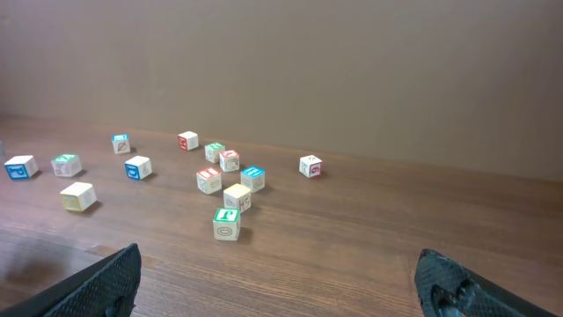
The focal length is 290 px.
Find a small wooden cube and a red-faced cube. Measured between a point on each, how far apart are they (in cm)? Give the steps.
Small wooden cube: pixel (76, 195), depth ≈ 40.1 cm
Red-faced cube: pixel (310, 162), depth ≈ 51.8 cm
Offset in the image plane ≈ 34.6 cm
Depth offset = 51.8 - 40.1 = 11.7 cm
Distance = √(offset in the image plane² + depth offset²) = √(34.6² + 11.7²) = 36.5 cm
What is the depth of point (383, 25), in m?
0.505
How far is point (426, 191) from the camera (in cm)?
49.3
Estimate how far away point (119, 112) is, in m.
0.722
